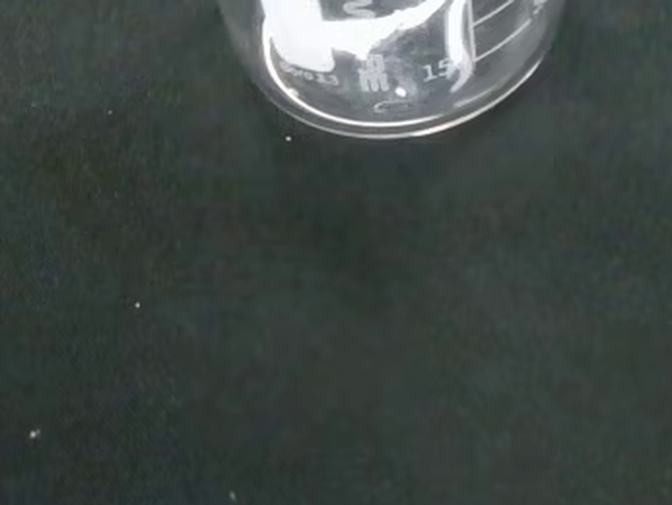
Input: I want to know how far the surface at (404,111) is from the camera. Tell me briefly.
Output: Looking through the camera, the surface at (404,111) is about 210 mm away.
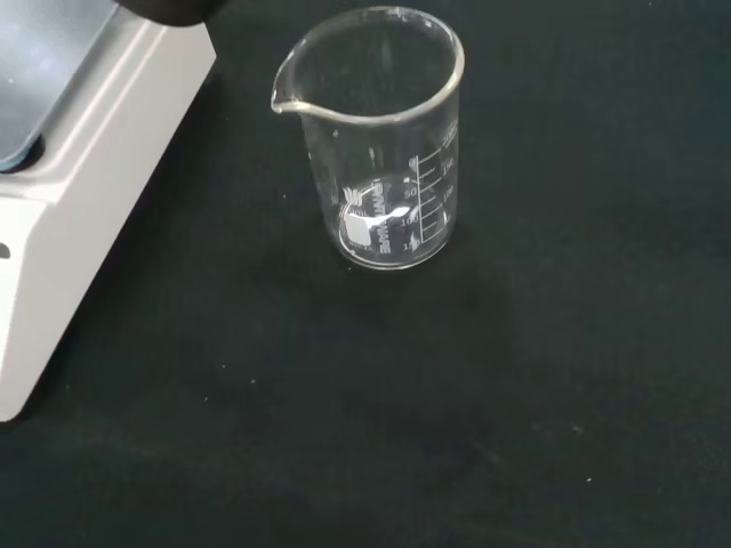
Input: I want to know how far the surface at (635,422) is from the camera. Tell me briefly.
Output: Looking through the camera, the surface at (635,422) is about 275 mm away.
